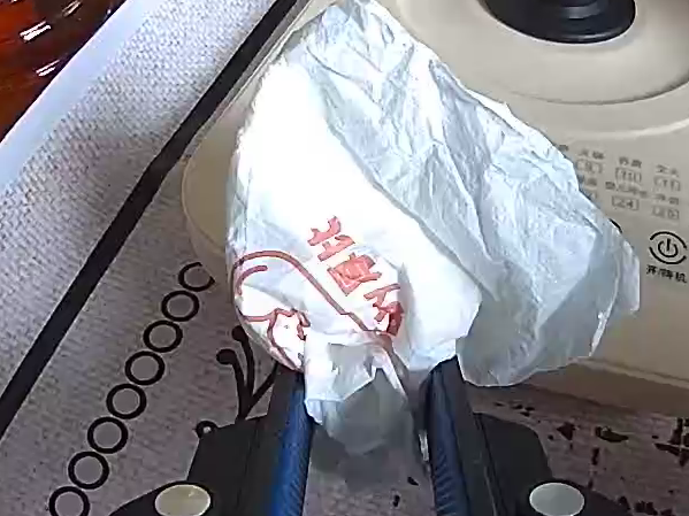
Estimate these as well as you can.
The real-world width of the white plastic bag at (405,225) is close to 0.054 m.
